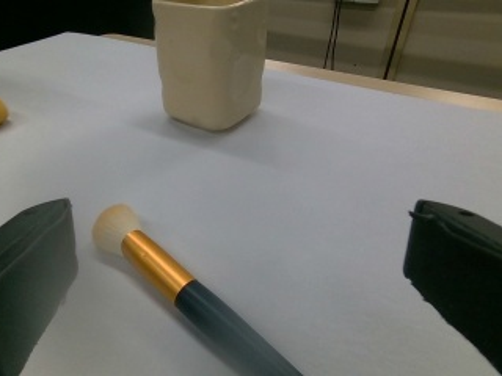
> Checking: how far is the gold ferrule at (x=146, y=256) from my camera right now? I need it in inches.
7.1 in or so.
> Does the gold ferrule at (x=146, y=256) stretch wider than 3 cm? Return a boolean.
false
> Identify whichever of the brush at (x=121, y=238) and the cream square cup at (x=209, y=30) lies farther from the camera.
The cream square cup is further away.
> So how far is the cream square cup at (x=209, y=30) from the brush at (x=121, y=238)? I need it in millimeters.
My estimate is 171 mm.
